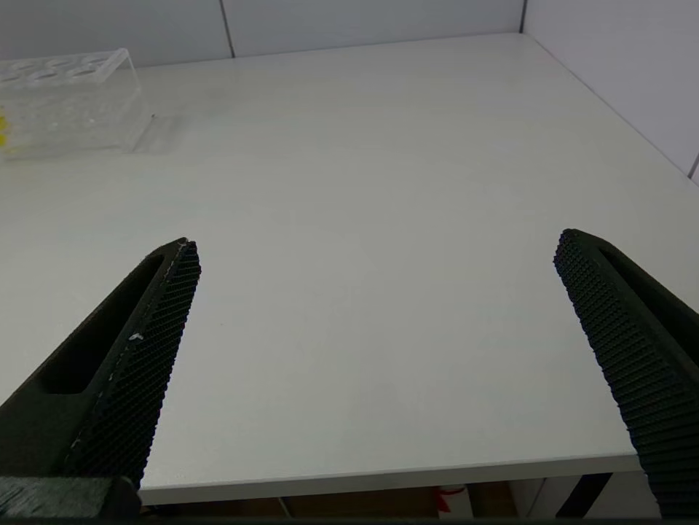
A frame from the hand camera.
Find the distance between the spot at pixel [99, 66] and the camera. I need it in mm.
468 millimetres

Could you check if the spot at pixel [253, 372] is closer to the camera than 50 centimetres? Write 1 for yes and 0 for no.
1

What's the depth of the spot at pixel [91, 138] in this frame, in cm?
49.4 centimetres

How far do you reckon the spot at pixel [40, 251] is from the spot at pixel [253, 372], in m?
0.222 metres

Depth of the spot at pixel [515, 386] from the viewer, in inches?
10.4 inches

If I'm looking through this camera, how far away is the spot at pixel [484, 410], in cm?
25.6 centimetres

